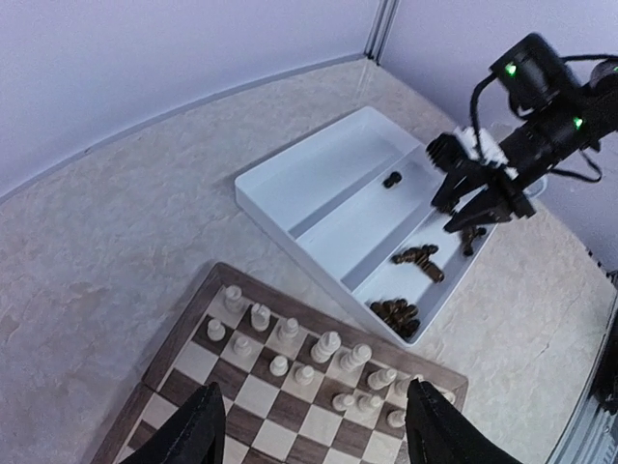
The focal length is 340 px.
> How far should the end effector advance along its axis to be level with the white tray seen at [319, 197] in metres?
The forward distance from the fingertips along the approach axis to the white tray is 0.346 m.
> How far vertically does the board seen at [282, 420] sit from the gripper's forward line, in the gripper's own frame in metres?
Relative to where the jaws point in the wrist view, the board is 0.172 m down.
> How should I move, left or right, to get my gripper in line with the white tray?
Relative to the gripper, the white tray is on the right.
> Please say if the board is on the left or right of the tool.
Relative to the gripper, the board is on the left.
